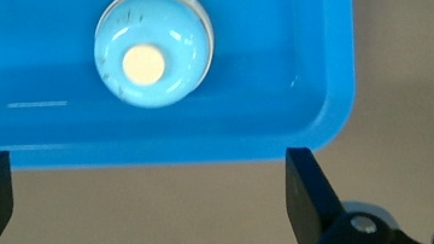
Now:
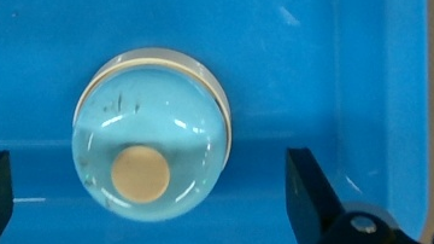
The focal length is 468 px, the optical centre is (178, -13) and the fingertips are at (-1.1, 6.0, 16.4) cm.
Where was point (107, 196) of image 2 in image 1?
[120, 83]
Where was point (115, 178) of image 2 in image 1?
[125, 67]
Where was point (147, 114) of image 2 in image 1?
[149, 25]
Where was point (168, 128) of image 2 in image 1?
[164, 34]
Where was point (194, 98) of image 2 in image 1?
[184, 15]
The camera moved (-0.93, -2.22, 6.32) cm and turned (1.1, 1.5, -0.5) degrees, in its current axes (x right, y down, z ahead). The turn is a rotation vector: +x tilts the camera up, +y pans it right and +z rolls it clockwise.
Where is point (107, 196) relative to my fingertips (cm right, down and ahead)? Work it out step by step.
Same point in image 1: (120, 83)
Lens distortion: small
Without the rotation = (120, 83) rotated by (-1.1, -1.5, 0.5) degrees = (106, 92)
Disparity in y = 92 − 196 = -104 px
Pixels from centre = 92 − (-13) = 105 px
Depth = (focal length × move down − pixels from centre × move ahead) ÷ disparity = (468 × (-2.22) − 105 × 6.32) ÷ (-104) = (-1038.96 − 663.6) ÷ (-104) = -1702.56 ÷ (-104) = 16.4 cm
Right of the camera = (x − centre x) × depth ÷ focal length = (107 − 178) × 16.4 ÷ 468 = -2.5 cm
Down from the camera = (y − centre y) × depth ÷ focal length = (196 − (-13)) × 16.4 ÷ 468 = 7.3 cm
From the fingertips = (right, down, depth) − fingertips = (-2.5, 7.3, 16.4) − (-1.1, 6.0, 16.4) = (-1.4, 1.3, 0.0) cm
Is that point where the fingertips would close? maybe
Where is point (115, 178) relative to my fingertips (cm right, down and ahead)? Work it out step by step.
Same point in image 1: (125, 67)
Lens distortion: small
Without the rotation = (125, 67) rotated by (-1.1, -1.5, 0.5) degrees = (112, 76)
Disparity in y = 76 − 178 = -102 px
Pixels from centre = 76 − (-13) = 89 px
Depth = (focal length × move down − pixels from centre × move ahead) ÷ disparity = (468 × (-2.22) − 89 × 6.32) ÷ (-102) = (-1038.96 − 562.48) ÷ (-102) = -1601.44 ÷ (-102) = 15.7 cm
Right of the camera = (x − centre x) × depth ÷ focal length = (115 − 178) × 15.7 ÷ 468 = -2.1 cm
Down from the camera = (y − centre y) × depth ÷ focal length = (178 − (-13)) × 15.7 ÷ 468 = 6.4 cm
From the fingertips = (right, down, depth) − fingertips = (-2.1, 6.4, 15.7) − (-1.1, 6.0, 16.4) = (-1.0, 0.4, -0.7) cm
Is that point where the fingertips would close? yes
